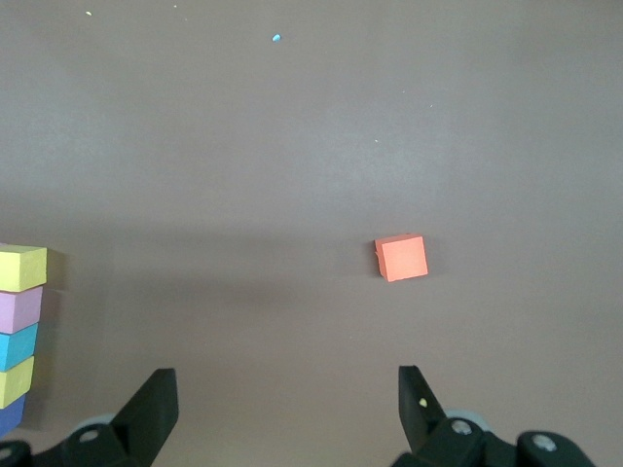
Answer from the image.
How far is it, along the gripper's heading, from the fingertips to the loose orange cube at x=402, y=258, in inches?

about 15.6 inches

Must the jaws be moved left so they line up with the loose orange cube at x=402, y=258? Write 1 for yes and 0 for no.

0

